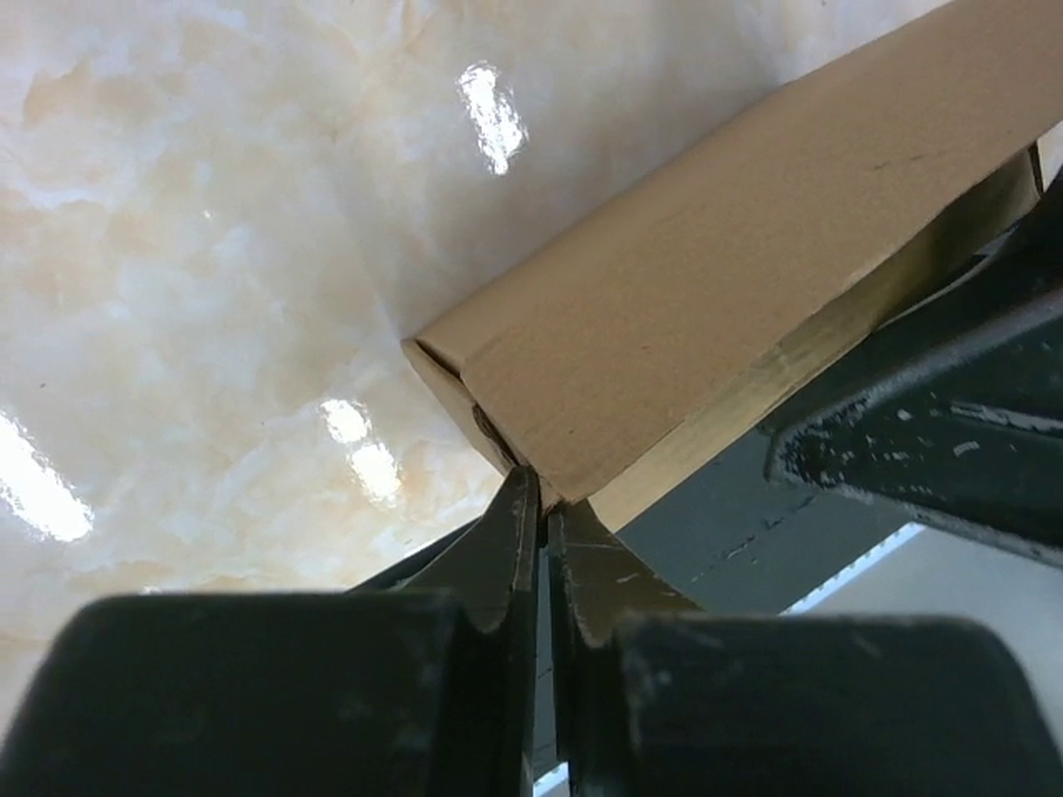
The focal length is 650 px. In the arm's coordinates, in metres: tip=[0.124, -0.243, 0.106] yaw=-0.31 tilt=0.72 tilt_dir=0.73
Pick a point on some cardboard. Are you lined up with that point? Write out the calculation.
Cardboard: at (607, 366)
Where the gripper would land, going straight down: (445, 396)
Offset right in the image ≈ 0.010 m
Offset up in the image ≈ 0.027 m
Image right, in the arm's axes = (cos(yaw), sin(yaw)) = (cos(-0.31), sin(-0.31)) = (0.952, -0.305)
Image up, in the arm's axes = (-sin(yaw), cos(yaw)) = (0.305, 0.952)
Move = offset right · image right + offset up · image up = 0.010 · (0.952, -0.305) + 0.027 · (0.305, 0.952) = (0.018, 0.023) m
Target = tip + move = (0.124, -0.243) + (0.018, 0.023) = (0.142, -0.220) m
Distance to move = √(0.018² + 0.023²) = 0.029 m
Lined up (within 0.02 m)? 0.029 ≥ 0.02, so no
